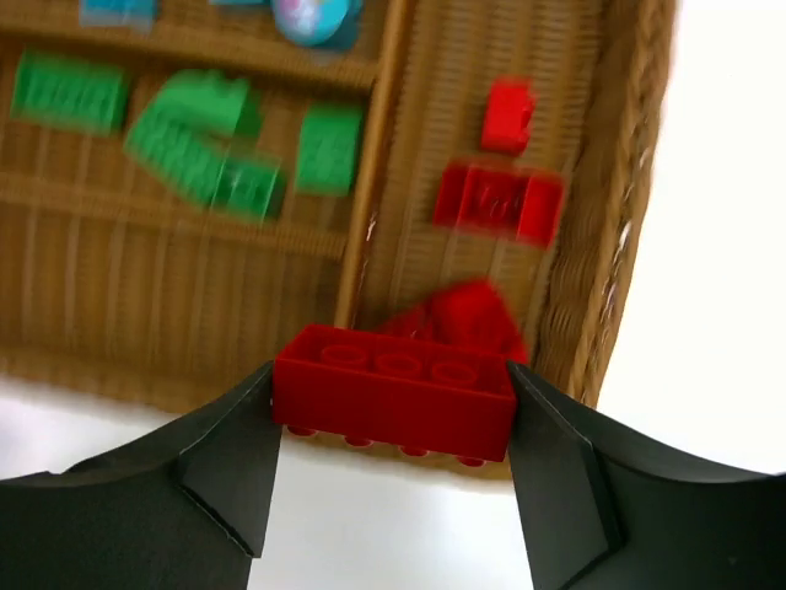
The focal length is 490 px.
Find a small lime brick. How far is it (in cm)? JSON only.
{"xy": [211, 103], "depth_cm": 25.6}
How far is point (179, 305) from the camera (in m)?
0.30
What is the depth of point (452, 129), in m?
0.28
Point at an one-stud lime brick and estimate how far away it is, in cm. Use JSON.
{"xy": [332, 128], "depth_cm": 26.6}
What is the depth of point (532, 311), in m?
0.28
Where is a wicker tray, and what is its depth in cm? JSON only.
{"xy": [145, 298], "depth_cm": 30.0}
